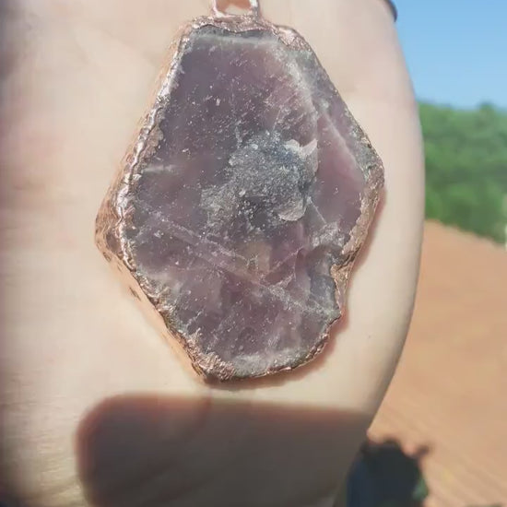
Question: how far the purple stone at (244, 199) from the spot at pixel (262, 406)
(Unit: centimeters)
Answer: 3.0 cm

Question: How far is the purple stone at (244, 199) from where the picture was taken, in centimeters?
Answer: 14.5 cm

Question: is the camera less than 30 cm away from the spot at pixel (4, 418)
Answer: yep

Question: How much distance separates the camera from the spot at pixel (262, 406), in centimeters?
Answer: 15.1 cm

